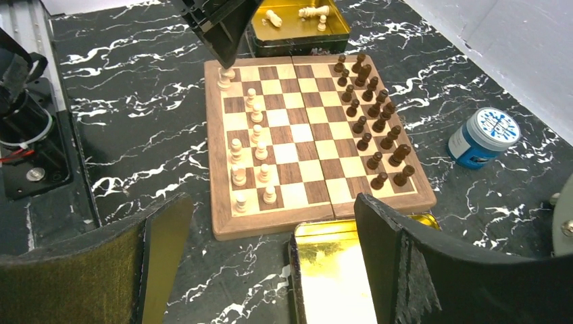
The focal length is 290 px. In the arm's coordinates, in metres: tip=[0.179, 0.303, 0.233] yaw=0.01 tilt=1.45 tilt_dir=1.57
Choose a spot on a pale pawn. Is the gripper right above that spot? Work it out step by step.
Pale pawn: at (269, 196)
Where the gripper would land: (262, 284)
Error right in the image ≈ 0.003 m
Error up in the image ≈ 0.092 m
Image right, in the arm's axes = (cos(yaw), sin(yaw)) = (cos(0.01), sin(0.01)) = (1.000, 0.010)
Image up, in the arm's axes = (-sin(yaw), cos(yaw)) = (-0.010, 1.000)
Move = error right × image right + error up × image up = 0.003 × (1.000, 0.010) + 0.092 × (-0.010, 1.000) = (0.002, 0.092) m
Target = tip + move = (0.179, 0.303) + (0.002, 0.092) = (0.181, 0.395) m
Length of the move = √(0.002² + 0.092²) = 0.092 m
Lined up (within 0.02 m)? 0.092 ≥ 0.02, so no
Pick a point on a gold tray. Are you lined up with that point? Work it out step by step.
Gold tray: at (333, 298)
Where the gripper would land: (262, 284)
Error right in the image ≈ 0.079 m
Error up in the image ≈ -0.014 m
Image right, in the arm's axes = (cos(yaw), sin(yaw)) = (cos(0.01), sin(0.01)) = (1.000, 0.010)
Image up, in the arm's axes = (-sin(yaw), cos(yaw)) = (-0.010, 1.000)
Move = error right × image right + error up × image up = 0.079 × (1.000, 0.010) + (-0.014) × (-0.010, 1.000) = (0.079, -0.013) m
Target = tip + move = (0.179, 0.303) + (0.079, -0.013) = (0.258, 0.290) m
Length of the move = √(0.079² + (-0.013)²) = 0.080 m
Lined up (within 0.02 m)? 0.080 ≥ 0.02, so no
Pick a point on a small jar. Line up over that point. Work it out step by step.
Small jar: at (488, 134)
Where the gripper would land: (262, 284)
Error right in the image ≈ 0.295 m
Error up in the image ≈ 0.179 m
Image right, in the arm's axes = (cos(yaw), sin(yaw)) = (cos(0.01), sin(0.01)) = (1.000, 0.010)
Image up, in the arm's axes = (-sin(yaw), cos(yaw)) = (-0.010, 1.000)
Move = error right × image right + error up × image up = 0.295 × (1.000, 0.010) + 0.179 × (-0.010, 1.000) = (0.293, 0.182) m
Target = tip + move = (0.179, 0.303) + (0.293, 0.182) = (0.472, 0.485) m
Length of the move = √(0.293² + 0.182²) = 0.345 m
Lined up before moving (within 0.02 m)? 0.345 ≥ 0.02, so no
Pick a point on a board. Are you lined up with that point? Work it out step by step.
Board: at (321, 175)
Where the gripper would land: (262, 284)
Error right in the image ≈ 0.070 m
Error up in the image ≈ 0.130 m
Image right, in the arm's axes = (cos(yaw), sin(yaw)) = (cos(0.01), sin(0.01)) = (1.000, 0.010)
Image up, in the arm's axes = (-sin(yaw), cos(yaw)) = (-0.010, 1.000)
Move = error right × image right + error up × image up = 0.070 × (1.000, 0.010) + 0.130 × (-0.010, 1.000) = (0.069, 0.131) m
Target = tip + move = (0.179, 0.303) + (0.069, 0.131) = (0.248, 0.434) m
Length of the move = √(0.069² + 0.131²) = 0.148 m
Lined up (within 0.02 m)? 0.148 ≥ 0.02, so no
